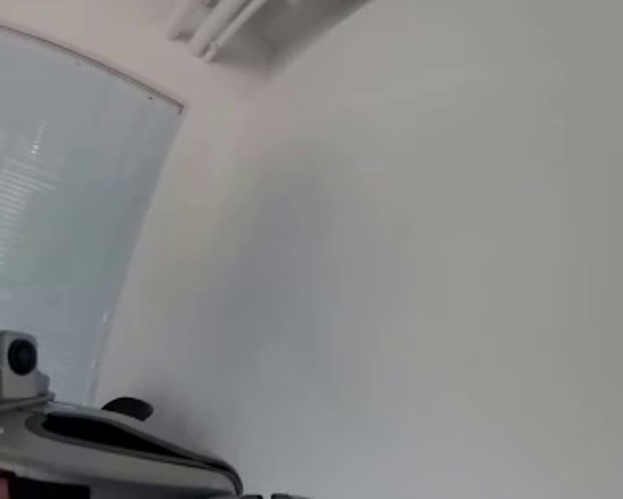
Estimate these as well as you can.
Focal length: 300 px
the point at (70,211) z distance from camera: 99.1 centimeters
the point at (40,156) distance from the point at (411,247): 134.6 centimeters
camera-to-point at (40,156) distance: 95.3 centimeters
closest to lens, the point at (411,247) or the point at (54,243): the point at (411,247)
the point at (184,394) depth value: 89.7 centimeters
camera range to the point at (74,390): 82.0 centimeters
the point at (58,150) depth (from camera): 100.7 centimeters
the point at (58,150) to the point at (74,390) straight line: 97.6 centimeters
